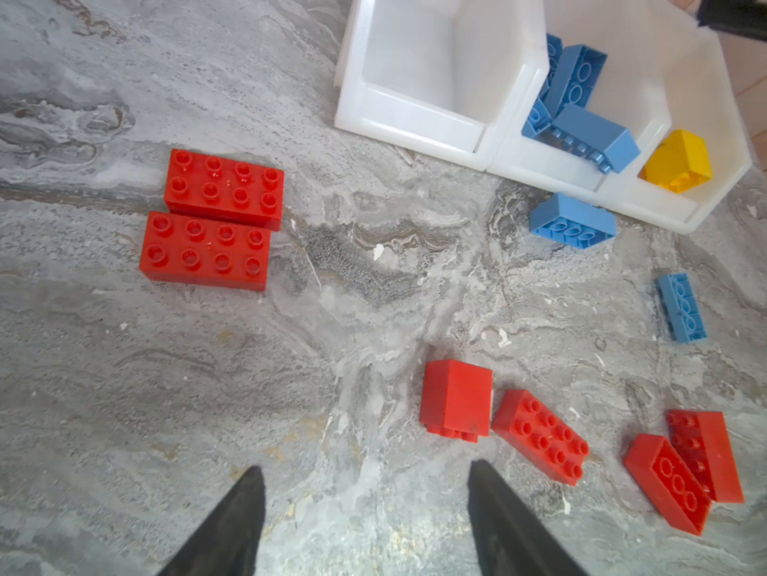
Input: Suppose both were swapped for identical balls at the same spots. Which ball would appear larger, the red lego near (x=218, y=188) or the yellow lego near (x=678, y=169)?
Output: the red lego
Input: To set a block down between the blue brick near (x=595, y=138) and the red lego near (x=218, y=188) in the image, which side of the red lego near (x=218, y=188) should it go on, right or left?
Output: right
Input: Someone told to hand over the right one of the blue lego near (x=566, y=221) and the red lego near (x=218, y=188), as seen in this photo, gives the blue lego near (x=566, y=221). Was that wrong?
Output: no
